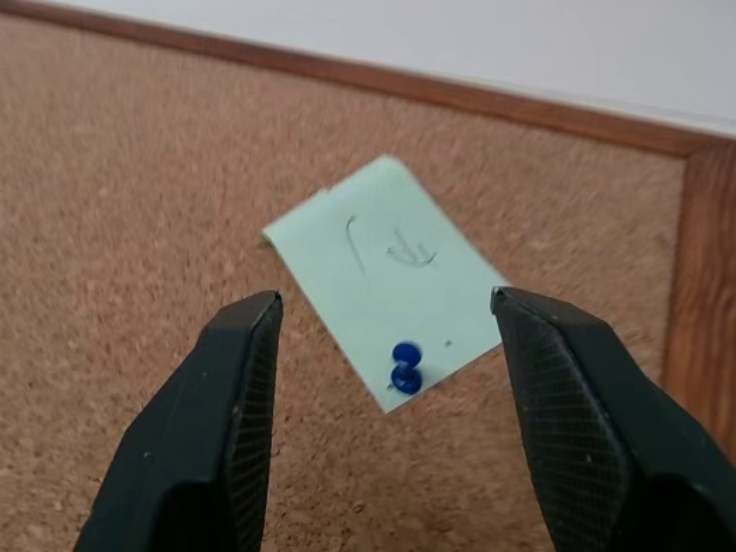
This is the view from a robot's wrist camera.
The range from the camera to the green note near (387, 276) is 6.3 inches.
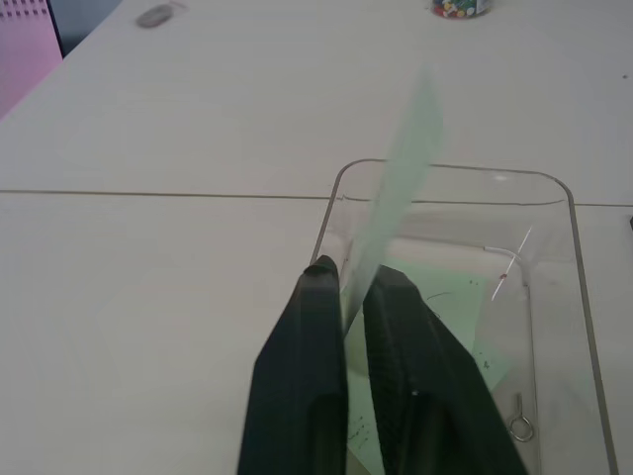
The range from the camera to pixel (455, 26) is 15.2 inches.
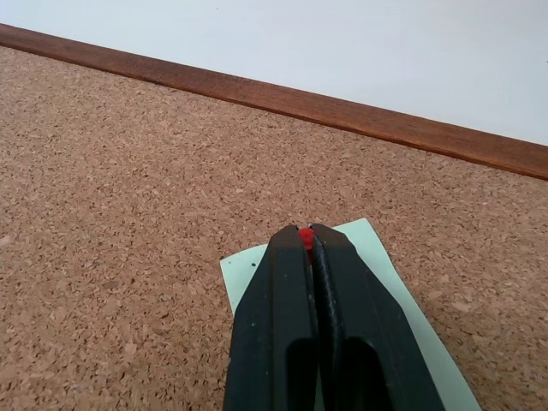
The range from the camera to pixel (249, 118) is 5.8 inches.
